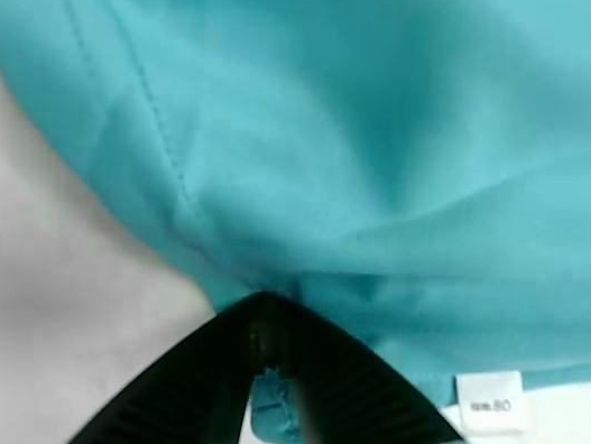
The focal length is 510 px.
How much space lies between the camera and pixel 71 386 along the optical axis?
13.7cm

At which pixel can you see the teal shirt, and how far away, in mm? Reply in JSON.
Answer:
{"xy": [393, 137], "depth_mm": 120}

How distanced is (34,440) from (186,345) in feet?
0.234

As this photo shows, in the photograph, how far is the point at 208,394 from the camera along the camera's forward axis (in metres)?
0.095

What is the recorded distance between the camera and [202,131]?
0.115 meters

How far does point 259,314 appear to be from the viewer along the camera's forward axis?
0.397 feet

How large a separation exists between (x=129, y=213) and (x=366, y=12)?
0.070 m

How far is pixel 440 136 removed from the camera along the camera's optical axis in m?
0.120

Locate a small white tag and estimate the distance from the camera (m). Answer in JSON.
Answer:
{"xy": [489, 401], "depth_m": 0.135}

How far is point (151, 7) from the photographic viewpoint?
0.363 ft

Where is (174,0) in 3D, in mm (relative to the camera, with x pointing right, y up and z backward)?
(-26, 47, -111)

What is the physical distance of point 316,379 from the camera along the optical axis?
10.0 cm

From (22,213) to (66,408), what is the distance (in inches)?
2.21

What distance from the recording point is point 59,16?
108 mm

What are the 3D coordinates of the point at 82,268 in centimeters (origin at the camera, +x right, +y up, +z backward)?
(-5.3, -1.2, -12.6)
